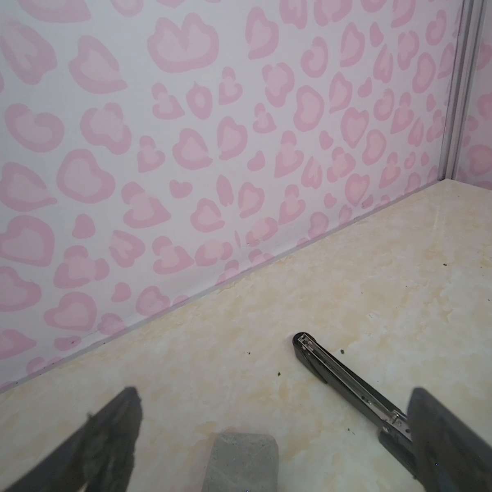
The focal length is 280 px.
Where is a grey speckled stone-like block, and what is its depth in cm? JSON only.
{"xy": [244, 459], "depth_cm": 26.5}
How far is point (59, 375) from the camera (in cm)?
43.6
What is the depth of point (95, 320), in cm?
48.7
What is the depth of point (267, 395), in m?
0.349
